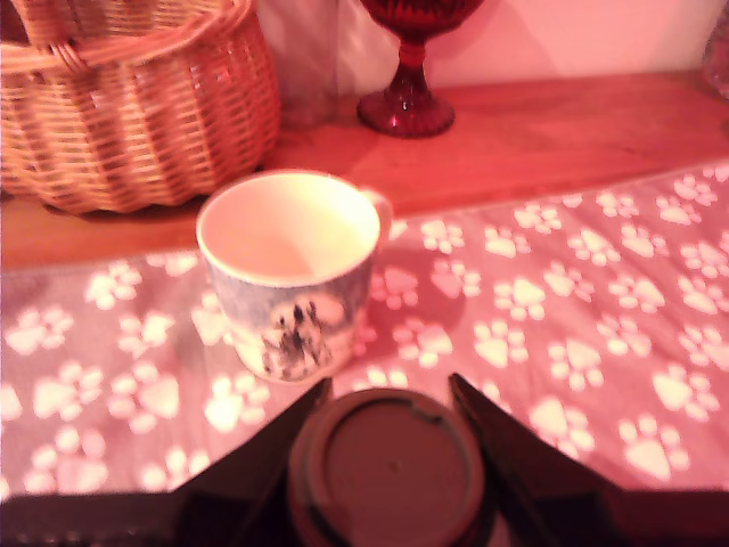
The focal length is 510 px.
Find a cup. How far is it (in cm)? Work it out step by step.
Position in the image: (289, 239)
Opposite edges: (251, 369), (309, 171)
Apparent size = sqrt((309 - 251)^2 + (369 - 171)^2) = 206 px
Actual size ≈ 10.6 cm
Depth = focal length * actual size / apparent size = 510 * 10.6 / 206 = 26.2 cm
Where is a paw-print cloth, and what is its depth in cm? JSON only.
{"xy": [578, 307], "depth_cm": 31.4}
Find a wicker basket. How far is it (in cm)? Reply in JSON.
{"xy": [140, 103], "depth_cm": 29.3}
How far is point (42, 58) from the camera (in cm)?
26.2
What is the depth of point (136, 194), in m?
0.33
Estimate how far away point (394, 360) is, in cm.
28.0
